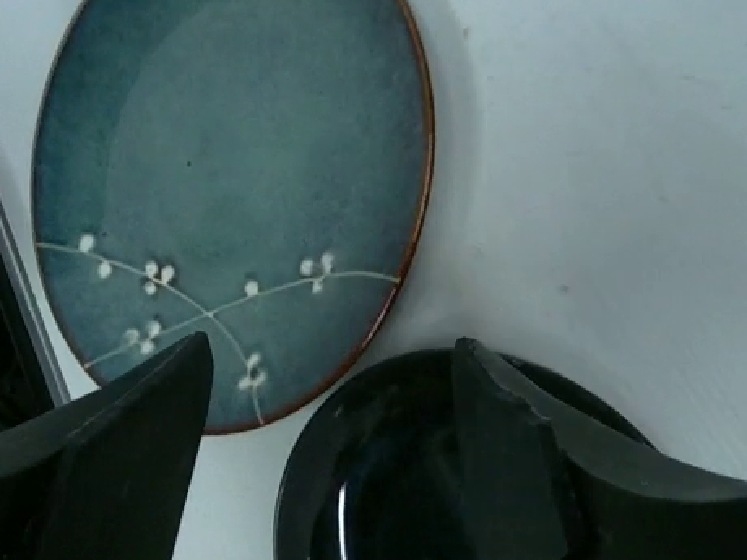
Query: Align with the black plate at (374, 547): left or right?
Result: right
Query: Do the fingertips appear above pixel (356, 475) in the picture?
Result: yes
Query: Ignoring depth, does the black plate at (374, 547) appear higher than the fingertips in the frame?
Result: no
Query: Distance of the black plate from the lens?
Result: 23.1 centimeters
